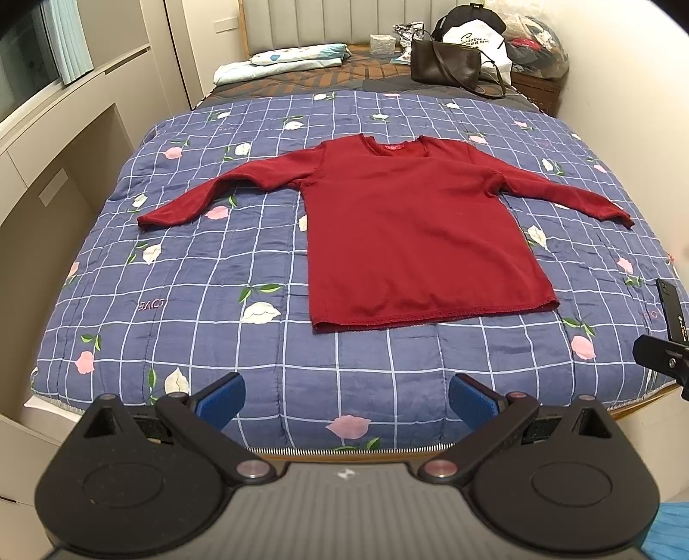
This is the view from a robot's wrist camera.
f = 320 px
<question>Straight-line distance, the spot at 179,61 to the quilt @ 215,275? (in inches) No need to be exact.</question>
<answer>80 inches</answer>
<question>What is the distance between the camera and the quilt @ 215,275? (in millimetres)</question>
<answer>503 millimetres</answer>
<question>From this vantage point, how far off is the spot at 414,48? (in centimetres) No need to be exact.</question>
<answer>101 centimetres</answer>
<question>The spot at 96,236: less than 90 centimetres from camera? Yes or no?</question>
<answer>Yes</answer>
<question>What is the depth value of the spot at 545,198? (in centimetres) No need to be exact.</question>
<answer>60 centimetres</answer>
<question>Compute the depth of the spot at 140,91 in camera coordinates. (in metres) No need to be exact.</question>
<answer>1.17 metres</answer>
